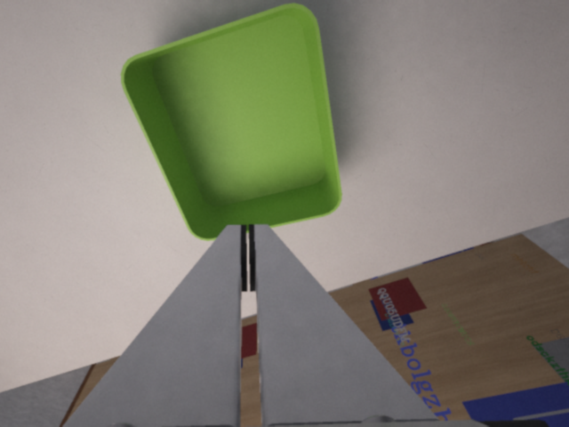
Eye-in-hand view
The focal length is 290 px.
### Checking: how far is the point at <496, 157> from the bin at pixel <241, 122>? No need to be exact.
297 millimeters.

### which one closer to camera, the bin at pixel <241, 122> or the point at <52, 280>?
The bin at pixel <241, 122>.

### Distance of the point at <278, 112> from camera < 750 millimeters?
Yep.

